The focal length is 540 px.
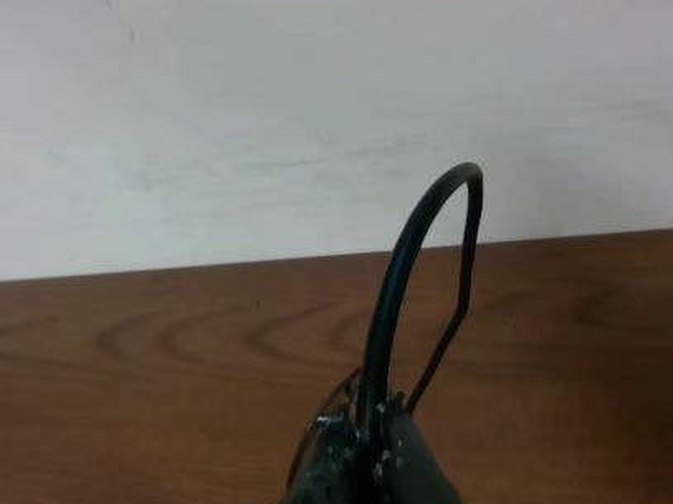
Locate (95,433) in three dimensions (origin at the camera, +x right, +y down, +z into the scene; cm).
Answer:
(-25.0, 18.9, 55.8)

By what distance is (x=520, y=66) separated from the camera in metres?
0.41

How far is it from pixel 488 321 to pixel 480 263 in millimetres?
71

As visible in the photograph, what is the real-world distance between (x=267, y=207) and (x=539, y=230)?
28.4 cm

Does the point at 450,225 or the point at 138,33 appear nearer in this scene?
the point at 138,33

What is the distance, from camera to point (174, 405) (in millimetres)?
551

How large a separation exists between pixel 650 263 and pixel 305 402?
13.93 inches

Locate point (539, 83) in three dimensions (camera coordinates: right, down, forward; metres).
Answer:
(0.160, -0.133, 0.420)

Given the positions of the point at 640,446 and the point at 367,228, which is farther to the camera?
the point at 367,228

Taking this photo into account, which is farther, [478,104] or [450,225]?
[450,225]

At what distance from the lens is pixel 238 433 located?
0.51 metres

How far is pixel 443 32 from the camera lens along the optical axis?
0.40 meters

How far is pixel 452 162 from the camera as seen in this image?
19.41 inches

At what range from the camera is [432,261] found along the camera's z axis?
1.880 feet

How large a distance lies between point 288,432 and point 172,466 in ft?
0.39

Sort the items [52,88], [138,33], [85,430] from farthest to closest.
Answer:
1. [85,430]
2. [52,88]
3. [138,33]

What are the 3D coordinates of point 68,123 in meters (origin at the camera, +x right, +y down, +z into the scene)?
(-0.256, -0.123, 0.522)

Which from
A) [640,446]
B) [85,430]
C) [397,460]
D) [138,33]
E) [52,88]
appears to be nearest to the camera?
[397,460]

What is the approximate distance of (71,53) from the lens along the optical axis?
0.46 m

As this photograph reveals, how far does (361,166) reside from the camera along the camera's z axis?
1.680 ft

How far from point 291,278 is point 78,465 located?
290mm

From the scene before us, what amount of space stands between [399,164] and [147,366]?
1.152 feet

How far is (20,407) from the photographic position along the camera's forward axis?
612 millimetres
